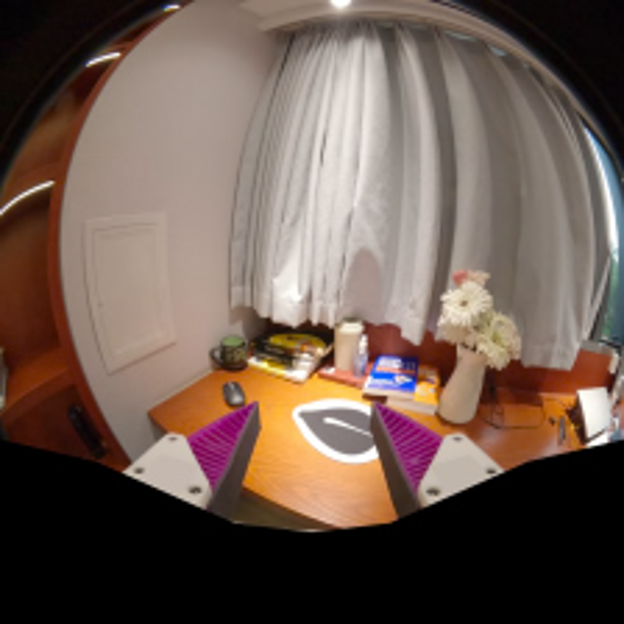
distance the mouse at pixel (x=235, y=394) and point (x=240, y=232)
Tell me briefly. Best guess: 0.50 m.
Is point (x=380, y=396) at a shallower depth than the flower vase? Nope.
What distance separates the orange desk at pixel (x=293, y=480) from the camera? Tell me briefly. Roughly 0.40 m from the viewpoint.
